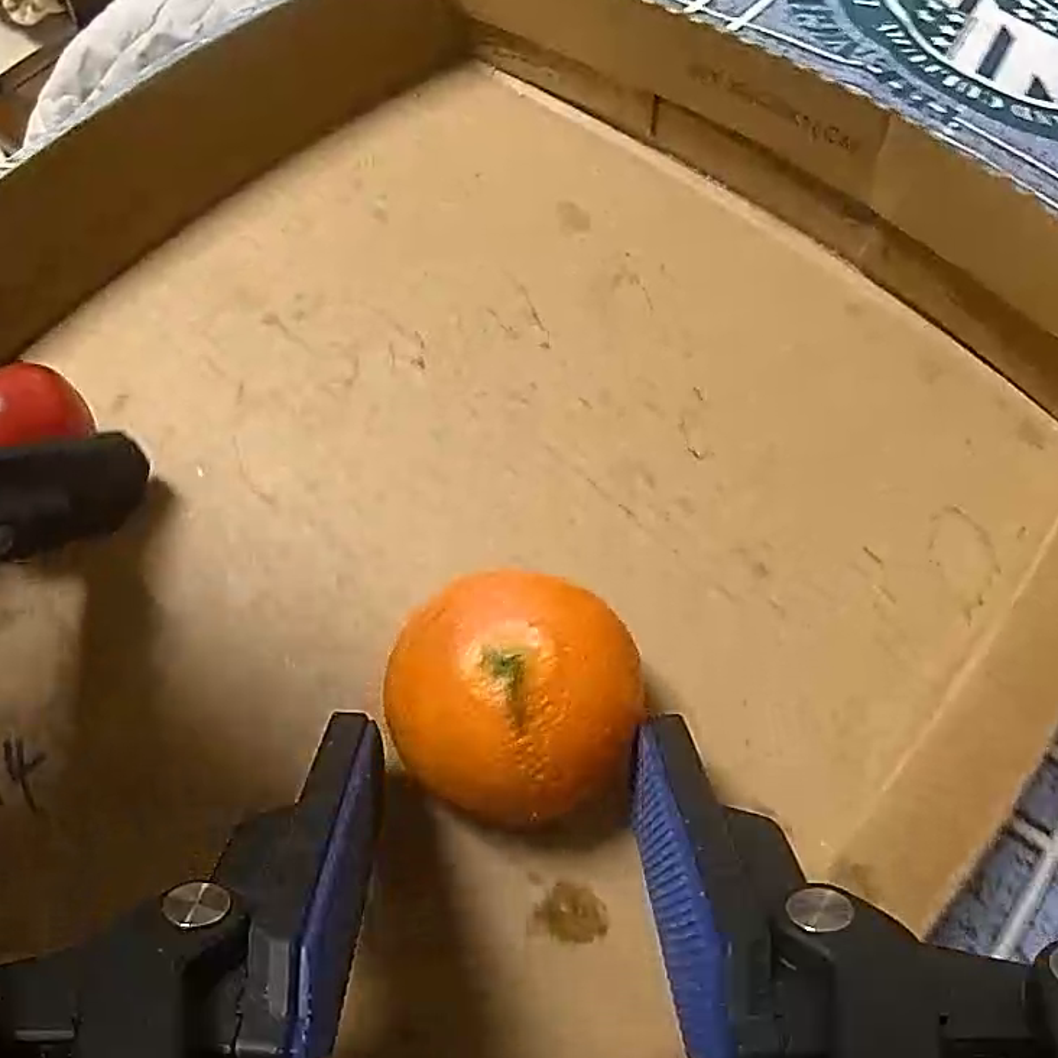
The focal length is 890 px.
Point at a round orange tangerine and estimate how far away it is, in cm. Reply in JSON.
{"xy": [515, 697], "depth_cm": 10.7}
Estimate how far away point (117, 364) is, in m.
0.175
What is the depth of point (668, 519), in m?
0.150
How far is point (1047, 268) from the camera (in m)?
0.137
